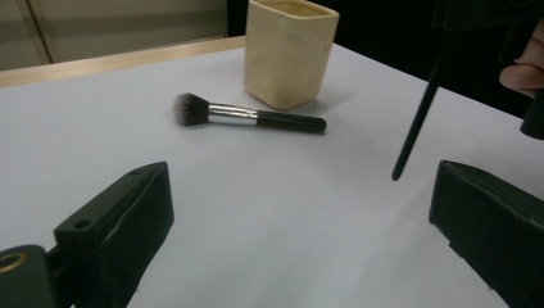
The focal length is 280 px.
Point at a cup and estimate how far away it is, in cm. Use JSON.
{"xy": [291, 25], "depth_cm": 27.0}
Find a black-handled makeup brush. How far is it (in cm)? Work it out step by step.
Pixel: (196, 112)
Opposite edges: (175, 108), (303, 115)
Apparent size = √((303 − 175)² + (115 − 108)²) = 128 px
Actual size ≈ 13.5 cm
Distance from the camera = focal length × actual size ÷ apparent size = 280 × 13.5 ÷ 128 = 29.5 cm
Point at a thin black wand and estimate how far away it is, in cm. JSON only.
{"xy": [450, 41], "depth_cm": 13.9}
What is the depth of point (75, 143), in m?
0.248
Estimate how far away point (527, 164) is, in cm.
32.7
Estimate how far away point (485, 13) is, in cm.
12.5
